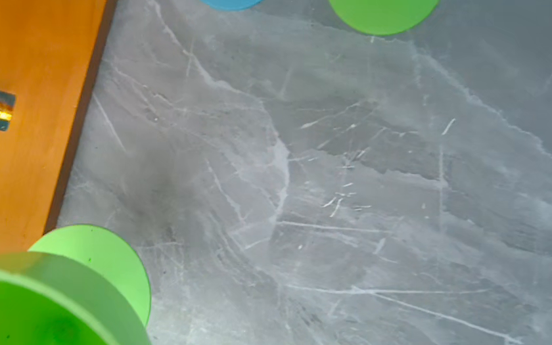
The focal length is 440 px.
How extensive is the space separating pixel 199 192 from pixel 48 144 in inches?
4.32

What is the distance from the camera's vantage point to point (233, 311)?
1.000ft

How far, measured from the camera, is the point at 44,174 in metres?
0.278

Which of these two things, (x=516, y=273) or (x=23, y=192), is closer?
(x=23, y=192)

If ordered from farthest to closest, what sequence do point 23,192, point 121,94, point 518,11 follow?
point 518,11 > point 121,94 > point 23,192

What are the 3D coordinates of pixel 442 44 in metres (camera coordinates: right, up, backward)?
(0.101, 0.079, -0.321)

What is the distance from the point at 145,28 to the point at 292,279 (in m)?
0.194

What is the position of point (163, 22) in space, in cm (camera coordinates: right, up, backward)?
(-8.3, 10.3, -30.8)

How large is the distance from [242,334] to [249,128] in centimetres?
13.1

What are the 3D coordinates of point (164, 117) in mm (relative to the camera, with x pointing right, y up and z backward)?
(-81, 37, -305)

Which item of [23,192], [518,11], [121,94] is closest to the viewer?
[23,192]

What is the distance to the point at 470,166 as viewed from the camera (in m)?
0.319

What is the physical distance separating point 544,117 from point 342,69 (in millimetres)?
123

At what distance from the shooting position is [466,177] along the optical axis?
31.9cm

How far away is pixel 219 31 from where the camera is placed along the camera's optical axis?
311 millimetres

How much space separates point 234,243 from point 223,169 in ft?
0.157

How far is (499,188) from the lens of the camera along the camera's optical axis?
1.050ft

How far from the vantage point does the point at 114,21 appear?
12.01 inches

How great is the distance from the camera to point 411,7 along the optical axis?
31.9cm

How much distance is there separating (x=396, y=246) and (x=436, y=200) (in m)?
0.037

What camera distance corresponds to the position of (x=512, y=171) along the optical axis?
321 millimetres
